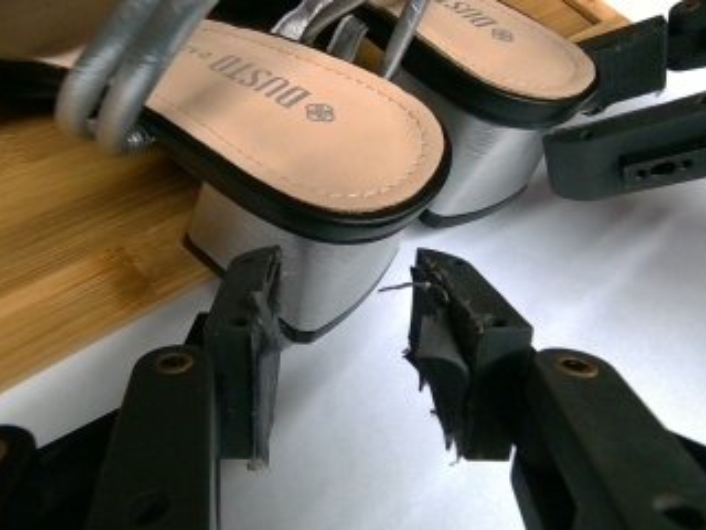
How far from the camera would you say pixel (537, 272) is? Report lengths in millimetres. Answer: 189
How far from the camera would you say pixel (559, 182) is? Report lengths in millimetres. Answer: 154
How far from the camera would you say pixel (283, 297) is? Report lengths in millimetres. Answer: 112
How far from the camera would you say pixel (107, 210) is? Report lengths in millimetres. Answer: 144
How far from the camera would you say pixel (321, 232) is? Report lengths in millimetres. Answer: 98
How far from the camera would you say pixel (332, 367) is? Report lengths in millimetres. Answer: 146
